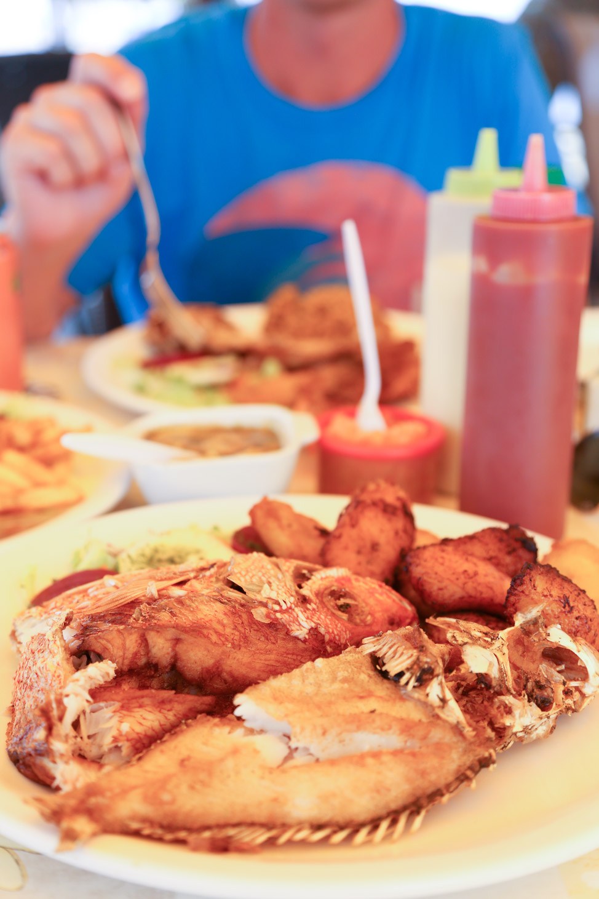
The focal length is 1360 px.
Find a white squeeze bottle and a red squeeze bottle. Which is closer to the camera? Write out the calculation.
White squeeze bottle: pixel (452, 292), depth ≈ 73.1 cm
Red squeeze bottle: pixel (524, 350), depth ≈ 65.7 cm
Comparison: 65.7 < 73.1
Answer: red squeeze bottle
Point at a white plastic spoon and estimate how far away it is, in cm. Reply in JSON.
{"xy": [364, 328], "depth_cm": 73.5}
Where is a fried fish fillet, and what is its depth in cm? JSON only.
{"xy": [285, 760], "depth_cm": 48.0}
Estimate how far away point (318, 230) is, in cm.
127.3
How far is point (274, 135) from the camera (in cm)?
130.7
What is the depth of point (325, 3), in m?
1.261
